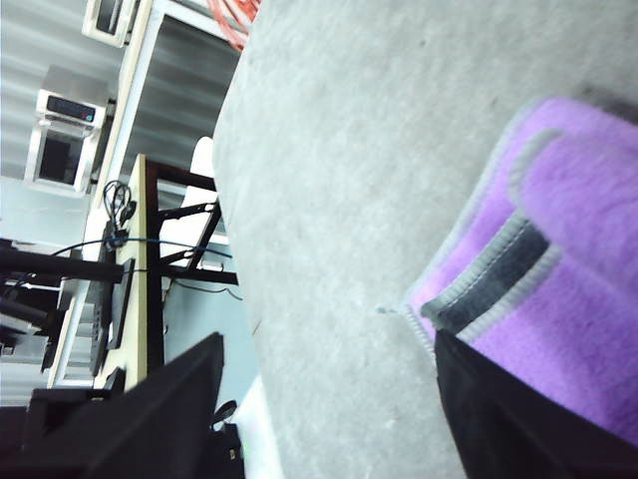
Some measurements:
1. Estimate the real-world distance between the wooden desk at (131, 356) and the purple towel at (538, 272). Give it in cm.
Estimated: 76.1 cm.
